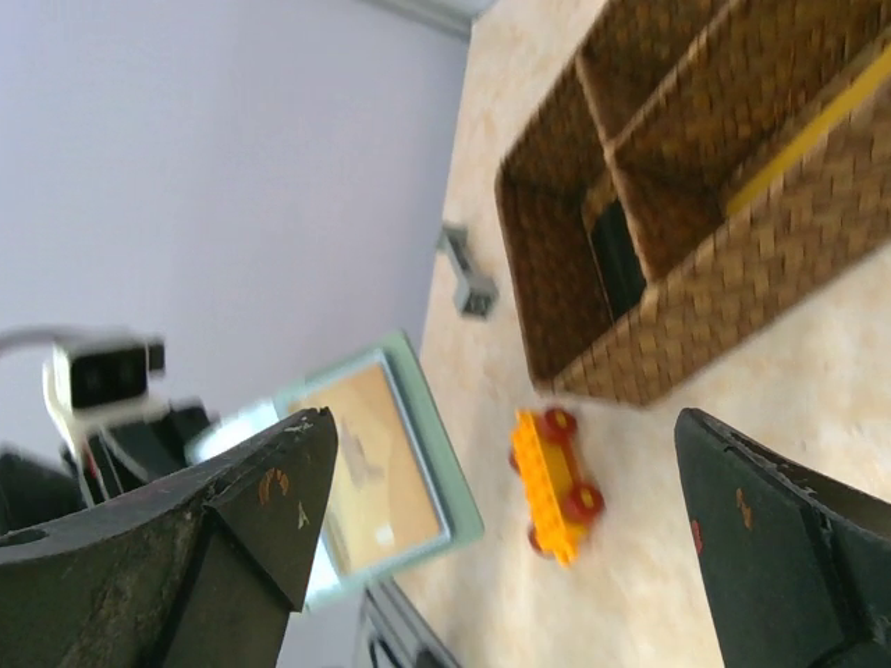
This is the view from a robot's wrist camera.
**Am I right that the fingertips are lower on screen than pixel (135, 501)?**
no

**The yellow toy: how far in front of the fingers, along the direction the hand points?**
101 millimeters

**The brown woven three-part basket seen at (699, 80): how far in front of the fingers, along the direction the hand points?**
200 millimeters

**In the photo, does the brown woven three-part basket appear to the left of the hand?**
no

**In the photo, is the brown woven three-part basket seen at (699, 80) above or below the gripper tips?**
above

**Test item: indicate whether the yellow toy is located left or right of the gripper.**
right

